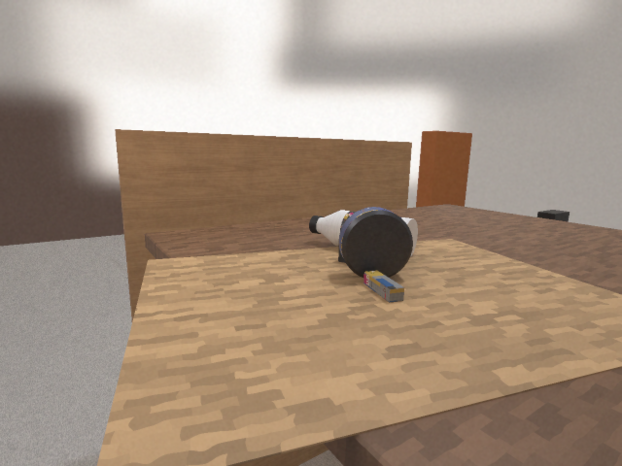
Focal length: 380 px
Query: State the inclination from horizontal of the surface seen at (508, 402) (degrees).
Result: Approximately 1 deg
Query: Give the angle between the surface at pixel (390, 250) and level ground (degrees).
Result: Approximately 90 deg
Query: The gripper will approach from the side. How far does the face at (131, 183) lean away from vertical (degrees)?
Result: Approximately 0 deg
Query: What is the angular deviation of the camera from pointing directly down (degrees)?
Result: Approximately 78 deg
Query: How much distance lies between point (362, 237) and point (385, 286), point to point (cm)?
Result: Approximately 7.1 cm
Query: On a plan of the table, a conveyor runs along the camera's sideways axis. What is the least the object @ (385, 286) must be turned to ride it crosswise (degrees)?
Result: Approximately 19 deg
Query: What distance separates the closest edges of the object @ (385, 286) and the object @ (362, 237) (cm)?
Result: Approximately 0.5 cm
